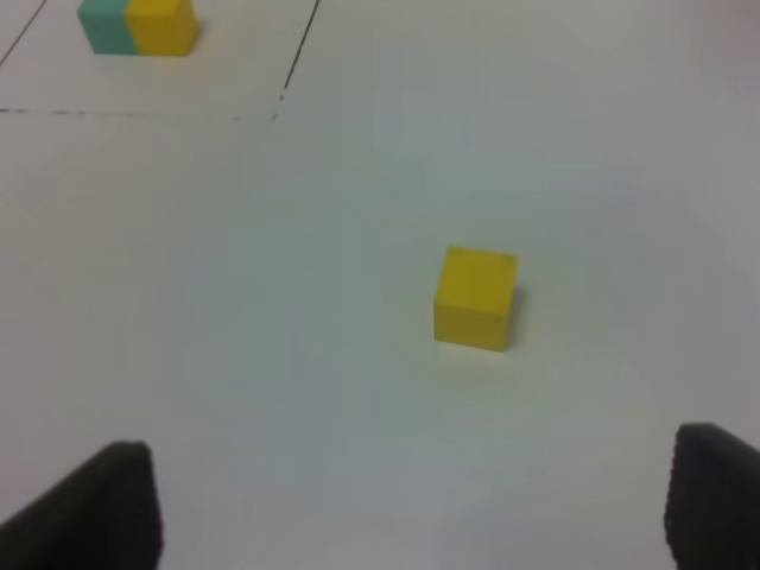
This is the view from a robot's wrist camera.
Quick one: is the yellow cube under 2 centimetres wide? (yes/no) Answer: No.
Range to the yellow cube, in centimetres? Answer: Roughly 38.8 centimetres.
